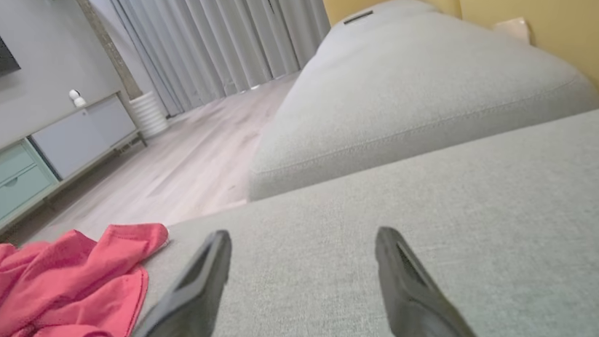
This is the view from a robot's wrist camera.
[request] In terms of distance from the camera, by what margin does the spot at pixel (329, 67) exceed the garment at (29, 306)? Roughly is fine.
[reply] 0.7 m.
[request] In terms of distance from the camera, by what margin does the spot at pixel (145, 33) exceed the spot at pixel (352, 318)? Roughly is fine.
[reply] 3.6 m.
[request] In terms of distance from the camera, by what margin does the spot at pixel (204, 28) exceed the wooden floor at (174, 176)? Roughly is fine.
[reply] 1.7 m.
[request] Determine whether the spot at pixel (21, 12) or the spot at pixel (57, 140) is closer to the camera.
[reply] The spot at pixel (57, 140).
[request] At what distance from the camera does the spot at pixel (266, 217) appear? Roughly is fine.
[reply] 0.4 m.
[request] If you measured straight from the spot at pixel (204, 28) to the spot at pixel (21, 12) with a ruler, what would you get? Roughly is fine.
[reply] 1.5 m.
